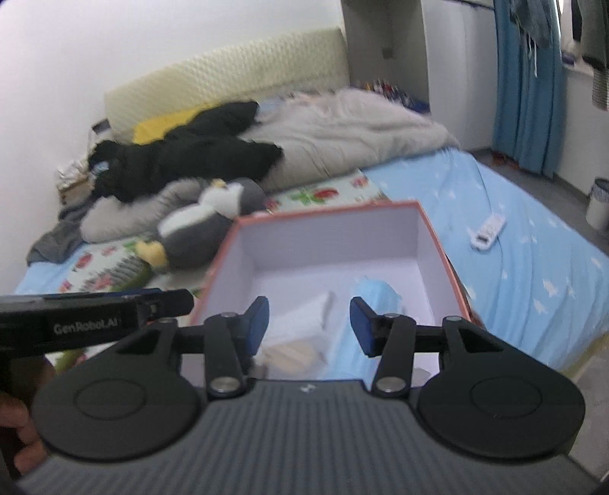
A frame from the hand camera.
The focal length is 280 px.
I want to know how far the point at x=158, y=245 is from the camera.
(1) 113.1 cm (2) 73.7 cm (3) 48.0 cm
(3) 48.0 cm
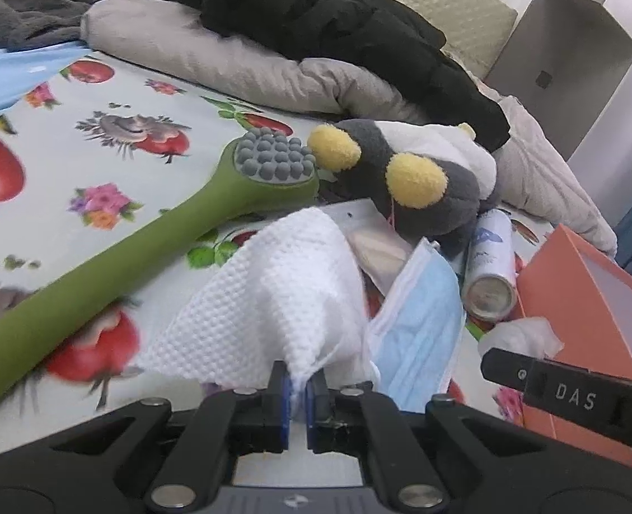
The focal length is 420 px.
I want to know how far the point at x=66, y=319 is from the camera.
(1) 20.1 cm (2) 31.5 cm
(1) 20.1 cm
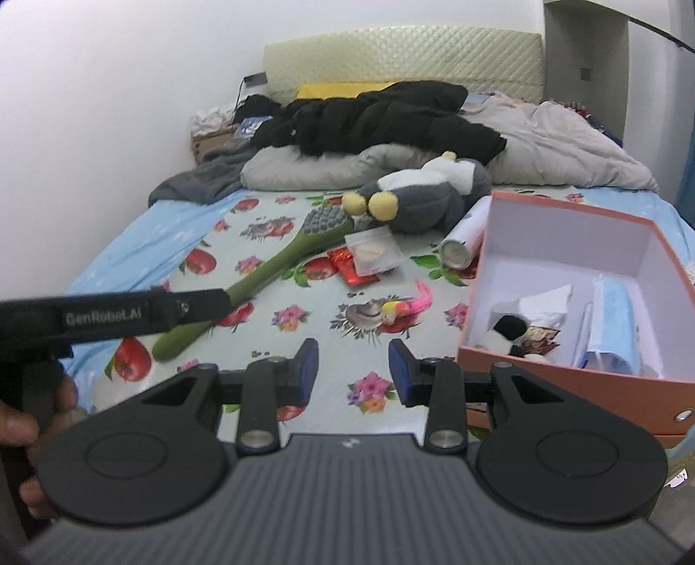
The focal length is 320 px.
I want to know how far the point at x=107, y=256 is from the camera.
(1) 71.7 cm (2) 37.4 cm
(1) 71.7 cm
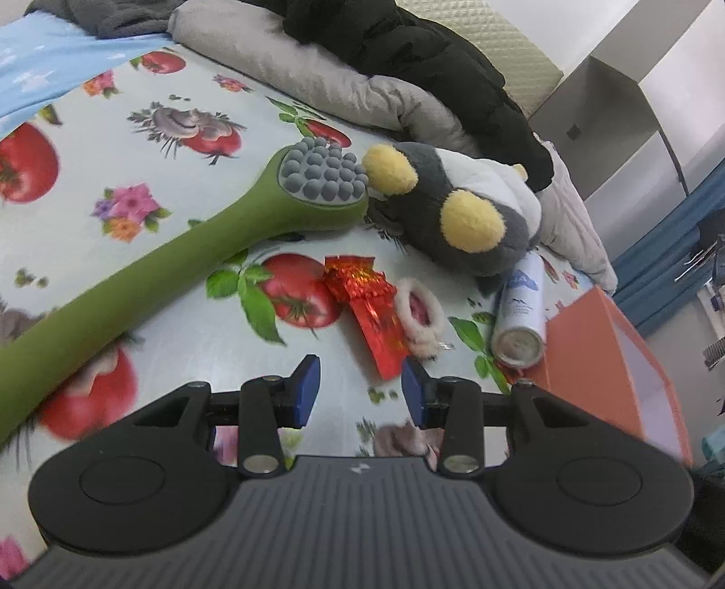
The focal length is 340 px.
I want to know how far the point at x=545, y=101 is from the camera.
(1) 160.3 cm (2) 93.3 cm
(1) 160.3 cm
